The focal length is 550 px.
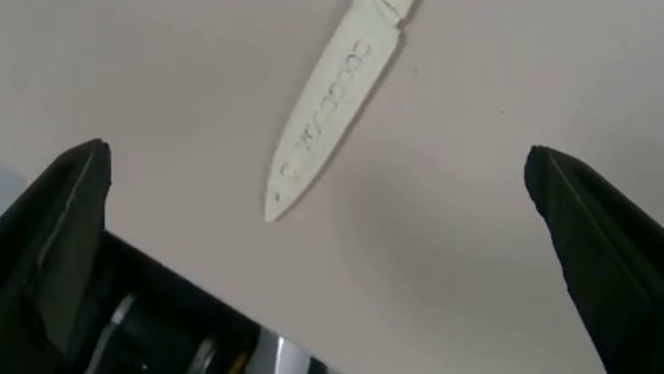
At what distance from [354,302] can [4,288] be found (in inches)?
7.40

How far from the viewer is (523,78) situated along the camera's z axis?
0.247 meters

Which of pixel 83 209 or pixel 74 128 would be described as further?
pixel 74 128

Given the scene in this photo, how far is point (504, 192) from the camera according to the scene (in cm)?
24.7

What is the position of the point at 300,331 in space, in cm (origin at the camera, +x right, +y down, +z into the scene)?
(-1.5, 6.6, 25.5)

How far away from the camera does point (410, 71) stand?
9.88 inches

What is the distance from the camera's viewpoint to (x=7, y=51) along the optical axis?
0.267 m

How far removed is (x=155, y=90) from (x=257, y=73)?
0.166ft

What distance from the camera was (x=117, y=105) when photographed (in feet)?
0.857

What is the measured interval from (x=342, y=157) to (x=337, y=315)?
72 millimetres

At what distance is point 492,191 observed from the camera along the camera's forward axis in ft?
0.812

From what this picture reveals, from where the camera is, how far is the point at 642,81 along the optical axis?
0.803 feet

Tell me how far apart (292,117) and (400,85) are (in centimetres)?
5.1

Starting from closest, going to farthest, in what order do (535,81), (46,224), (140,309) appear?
(46,224) → (535,81) → (140,309)

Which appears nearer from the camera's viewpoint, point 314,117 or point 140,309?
point 314,117

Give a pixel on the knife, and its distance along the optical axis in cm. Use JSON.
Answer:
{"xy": [354, 64], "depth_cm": 24.7}

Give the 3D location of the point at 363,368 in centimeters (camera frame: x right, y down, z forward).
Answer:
(1.3, 8.1, 25.2)

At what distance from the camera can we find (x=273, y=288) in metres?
0.255
